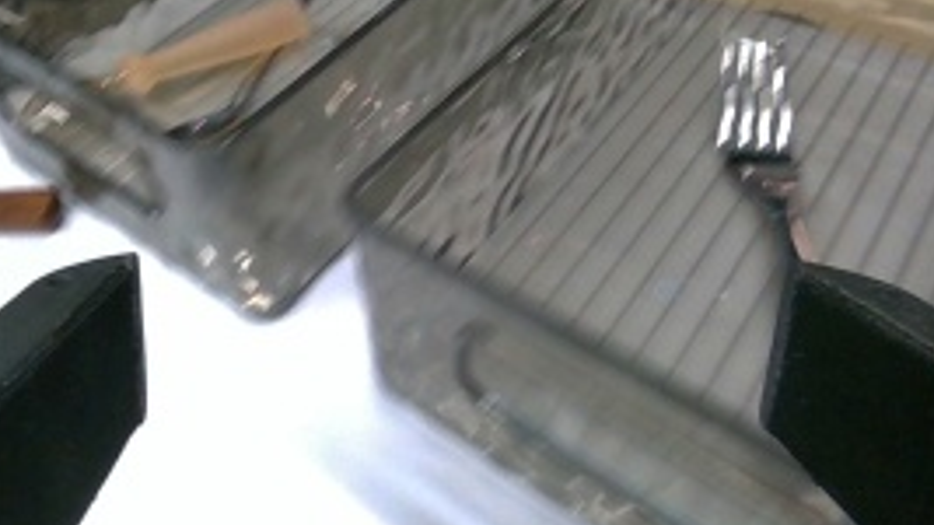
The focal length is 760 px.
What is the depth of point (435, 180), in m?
0.20
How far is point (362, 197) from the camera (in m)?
0.17
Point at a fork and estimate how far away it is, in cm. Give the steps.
Pixel: (757, 124)
Edges: (727, 157), (789, 148)
Apparent span = √((789 − 727)² + (157 − 148)²) = 63 px
Physical span ≈ 2.2 cm
Depth = focal length × physical span ÷ apparent span = 760 × 2.2 ÷ 63 = 26.5 cm
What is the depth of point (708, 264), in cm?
24.0
